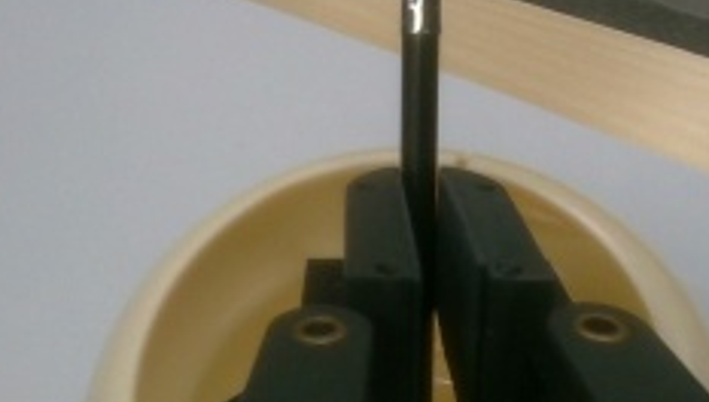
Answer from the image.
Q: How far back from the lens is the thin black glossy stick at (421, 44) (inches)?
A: Close to 3.4 in.
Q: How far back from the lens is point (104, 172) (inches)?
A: Close to 11.1 in.
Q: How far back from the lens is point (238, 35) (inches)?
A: Close to 13.3 in.
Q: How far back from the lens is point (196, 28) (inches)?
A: Close to 13.6 in.
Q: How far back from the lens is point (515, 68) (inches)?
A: Close to 12.9 in.
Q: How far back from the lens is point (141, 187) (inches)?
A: Close to 10.7 in.
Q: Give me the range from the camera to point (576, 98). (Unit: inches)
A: Somewhere near 12.2 in.
